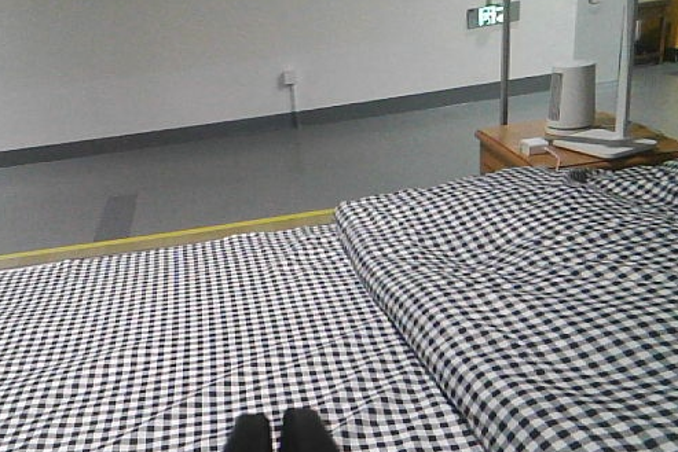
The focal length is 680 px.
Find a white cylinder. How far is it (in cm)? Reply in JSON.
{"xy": [571, 110], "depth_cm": 190.1}
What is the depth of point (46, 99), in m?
4.495
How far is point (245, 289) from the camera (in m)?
1.266
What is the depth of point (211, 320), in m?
1.165
